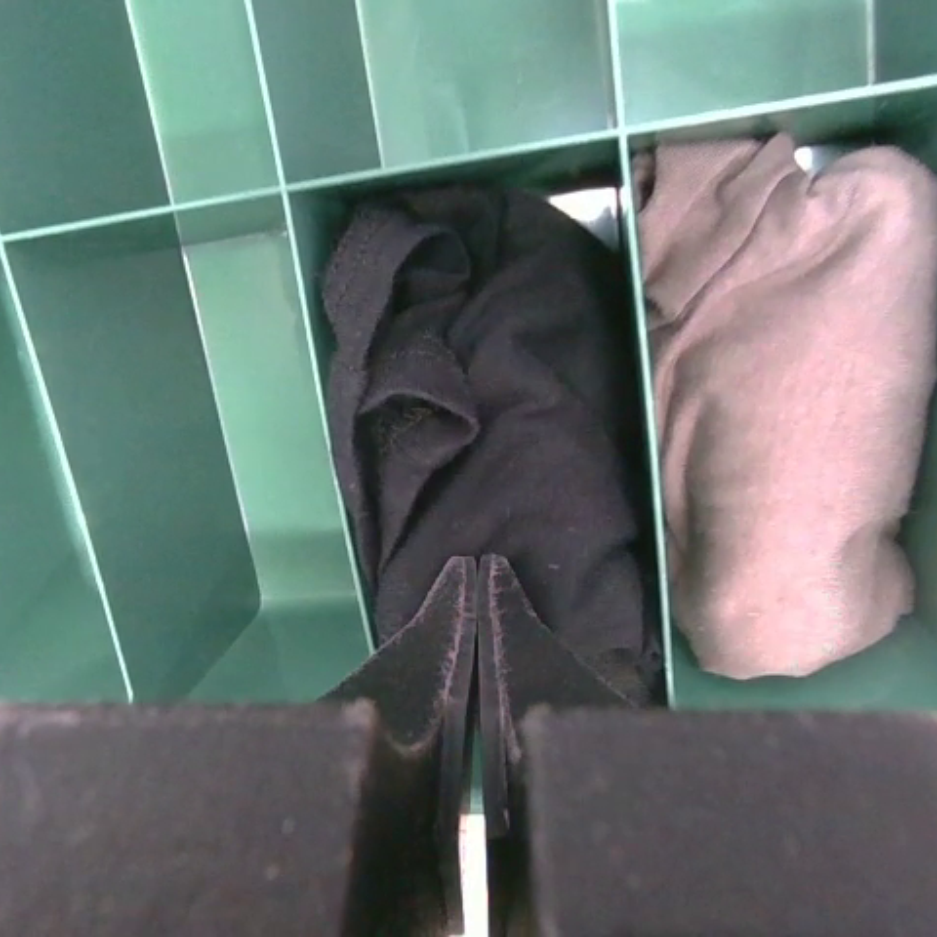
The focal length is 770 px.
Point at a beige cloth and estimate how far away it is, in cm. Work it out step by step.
Pixel: (791, 282)
Edge pixels: (785, 137), (830, 662)
Apparent span = sqrt((830 - 785)**2 + (662 - 137)**2) = 527 px
Actual span ~ 10.3 cm
Distance = focal length * actual span / apparent span = 770 * 10.3 / 527 = 15.0 cm
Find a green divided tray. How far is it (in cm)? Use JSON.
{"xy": [110, 190], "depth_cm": 17.8}
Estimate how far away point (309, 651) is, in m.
0.215
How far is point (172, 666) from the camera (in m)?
0.187
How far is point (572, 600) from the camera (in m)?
0.143
